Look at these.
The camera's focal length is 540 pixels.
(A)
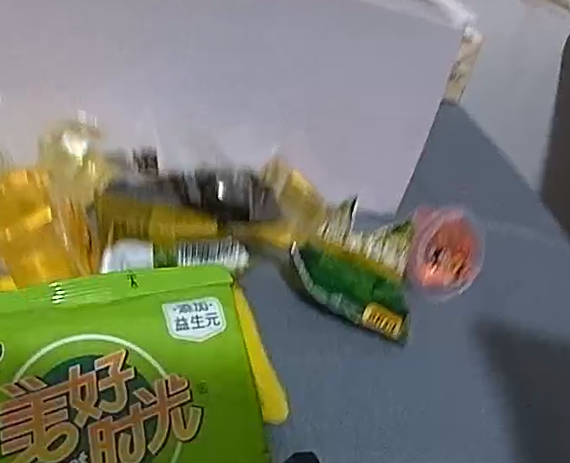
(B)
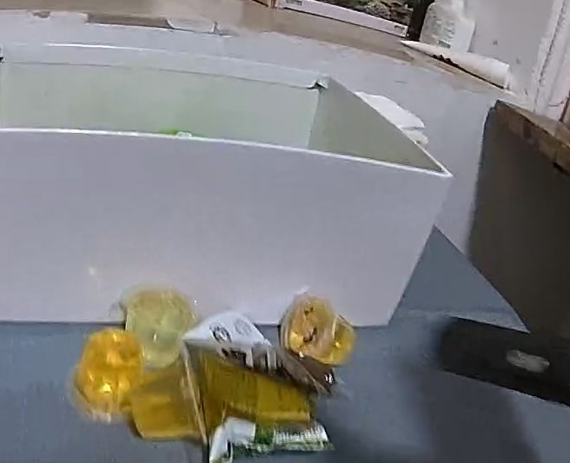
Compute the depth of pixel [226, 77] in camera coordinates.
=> about 450 millimeters
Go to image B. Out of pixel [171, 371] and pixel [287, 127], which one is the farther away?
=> pixel [287, 127]
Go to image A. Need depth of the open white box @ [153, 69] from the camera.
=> about 231 millimeters
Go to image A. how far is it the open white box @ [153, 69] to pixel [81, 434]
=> about 174 millimeters
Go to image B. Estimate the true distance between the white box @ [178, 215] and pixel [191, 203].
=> about 10 millimeters
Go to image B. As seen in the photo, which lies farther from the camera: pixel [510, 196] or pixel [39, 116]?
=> pixel [510, 196]
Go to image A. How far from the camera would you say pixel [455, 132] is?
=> about 448 millimeters
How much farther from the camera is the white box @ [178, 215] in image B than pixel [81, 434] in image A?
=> 167 millimeters
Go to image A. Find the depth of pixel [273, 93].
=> about 248 millimeters
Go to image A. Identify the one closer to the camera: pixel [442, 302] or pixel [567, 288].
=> pixel [442, 302]
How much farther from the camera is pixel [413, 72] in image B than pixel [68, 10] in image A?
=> 504 millimeters
